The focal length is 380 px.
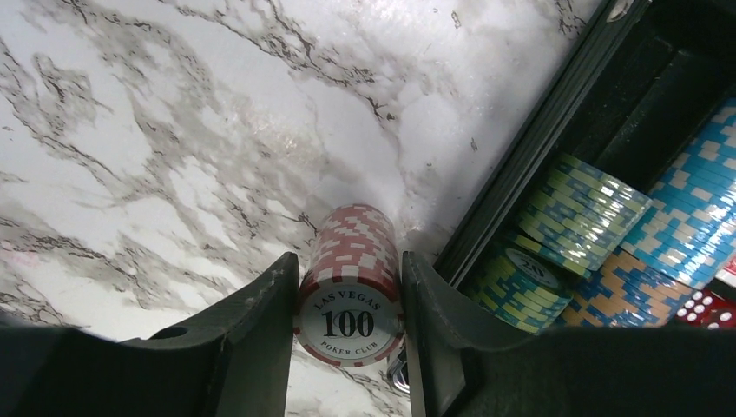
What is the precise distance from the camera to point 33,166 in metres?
0.184

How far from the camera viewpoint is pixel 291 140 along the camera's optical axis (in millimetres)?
176

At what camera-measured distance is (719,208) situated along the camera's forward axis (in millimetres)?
136

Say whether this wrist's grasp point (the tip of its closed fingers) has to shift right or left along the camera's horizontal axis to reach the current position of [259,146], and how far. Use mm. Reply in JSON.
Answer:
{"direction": "left", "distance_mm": 46}

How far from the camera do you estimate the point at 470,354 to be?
56 mm

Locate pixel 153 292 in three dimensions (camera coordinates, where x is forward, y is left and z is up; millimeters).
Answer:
(210, 123, -45)

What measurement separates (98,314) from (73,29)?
15.2cm

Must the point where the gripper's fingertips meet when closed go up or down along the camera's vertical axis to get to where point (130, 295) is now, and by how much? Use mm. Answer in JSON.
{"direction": "down", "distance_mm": 28}

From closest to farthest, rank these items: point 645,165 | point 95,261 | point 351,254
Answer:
point 351,254 < point 645,165 < point 95,261

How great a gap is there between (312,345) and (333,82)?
11.0 centimetres

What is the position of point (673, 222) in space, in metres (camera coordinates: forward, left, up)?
(0.144, -0.117, -0.004)

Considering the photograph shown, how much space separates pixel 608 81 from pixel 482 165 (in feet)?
0.197

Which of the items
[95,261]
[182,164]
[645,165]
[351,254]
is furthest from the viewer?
[95,261]

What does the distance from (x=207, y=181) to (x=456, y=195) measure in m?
0.123

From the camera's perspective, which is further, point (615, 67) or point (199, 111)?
point (199, 111)

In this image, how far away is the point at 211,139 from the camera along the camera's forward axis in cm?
17.7

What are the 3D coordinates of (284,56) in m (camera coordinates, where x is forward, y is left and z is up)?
(0.163, 0.038, 0.068)

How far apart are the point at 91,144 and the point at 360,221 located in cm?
13.6

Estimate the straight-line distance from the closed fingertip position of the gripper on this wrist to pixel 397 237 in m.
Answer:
0.050

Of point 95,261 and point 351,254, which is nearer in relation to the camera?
point 351,254

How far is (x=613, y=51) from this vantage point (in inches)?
4.99

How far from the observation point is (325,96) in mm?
169

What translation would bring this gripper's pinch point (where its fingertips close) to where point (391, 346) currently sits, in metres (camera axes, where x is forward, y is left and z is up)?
(-0.016, -0.014, -0.028)

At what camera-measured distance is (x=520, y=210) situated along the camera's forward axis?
15.2 cm

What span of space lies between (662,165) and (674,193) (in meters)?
0.016

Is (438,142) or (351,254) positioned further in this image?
(438,142)

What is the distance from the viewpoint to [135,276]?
0.207 m
